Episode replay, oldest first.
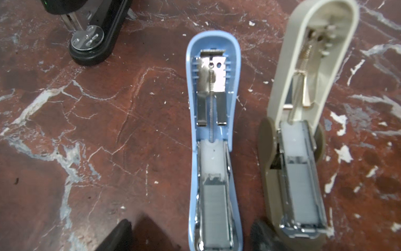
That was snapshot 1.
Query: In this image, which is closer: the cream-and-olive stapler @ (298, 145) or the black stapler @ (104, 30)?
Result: cream-and-olive stapler
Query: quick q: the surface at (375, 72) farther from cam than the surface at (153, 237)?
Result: Yep.
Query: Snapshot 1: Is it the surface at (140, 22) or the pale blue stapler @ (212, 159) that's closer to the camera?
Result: pale blue stapler @ (212, 159)
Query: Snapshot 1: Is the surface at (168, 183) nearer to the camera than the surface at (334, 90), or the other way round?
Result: surface at (168, 183)
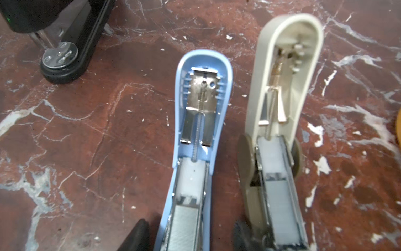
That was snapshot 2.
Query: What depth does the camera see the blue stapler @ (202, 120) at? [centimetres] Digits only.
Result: 9.8
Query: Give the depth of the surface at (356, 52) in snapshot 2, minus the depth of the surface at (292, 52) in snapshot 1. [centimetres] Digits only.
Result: 8.7
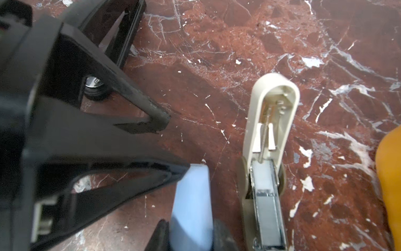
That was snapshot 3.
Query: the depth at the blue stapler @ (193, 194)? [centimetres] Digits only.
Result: 10.4
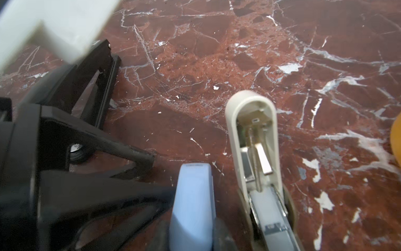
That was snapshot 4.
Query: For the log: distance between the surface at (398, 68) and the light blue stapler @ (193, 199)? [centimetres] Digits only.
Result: 21.3
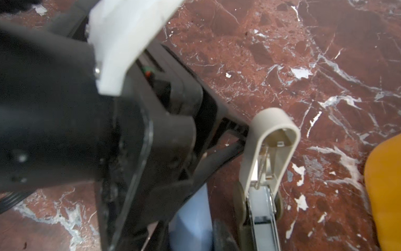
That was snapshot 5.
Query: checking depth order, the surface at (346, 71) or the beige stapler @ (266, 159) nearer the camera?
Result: beige stapler @ (266, 159)
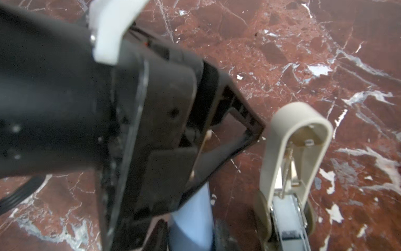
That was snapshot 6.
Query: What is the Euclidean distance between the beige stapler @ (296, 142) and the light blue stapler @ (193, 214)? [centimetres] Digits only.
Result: 6.5
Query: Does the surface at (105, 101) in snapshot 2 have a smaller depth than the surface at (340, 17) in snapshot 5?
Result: Yep.
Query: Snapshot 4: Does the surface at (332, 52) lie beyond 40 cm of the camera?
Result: Nope.
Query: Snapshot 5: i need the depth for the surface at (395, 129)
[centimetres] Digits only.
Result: 17.7
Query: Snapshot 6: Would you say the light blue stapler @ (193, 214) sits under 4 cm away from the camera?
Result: Nope.
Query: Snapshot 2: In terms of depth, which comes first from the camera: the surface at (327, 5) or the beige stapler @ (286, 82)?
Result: beige stapler @ (286, 82)
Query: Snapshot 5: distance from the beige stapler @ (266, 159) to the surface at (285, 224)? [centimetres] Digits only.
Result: 5.8
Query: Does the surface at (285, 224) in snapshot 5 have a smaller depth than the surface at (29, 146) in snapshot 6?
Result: Nope.
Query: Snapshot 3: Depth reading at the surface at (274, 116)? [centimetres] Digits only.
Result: 11.3
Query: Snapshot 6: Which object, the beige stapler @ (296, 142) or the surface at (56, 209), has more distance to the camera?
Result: surface at (56, 209)
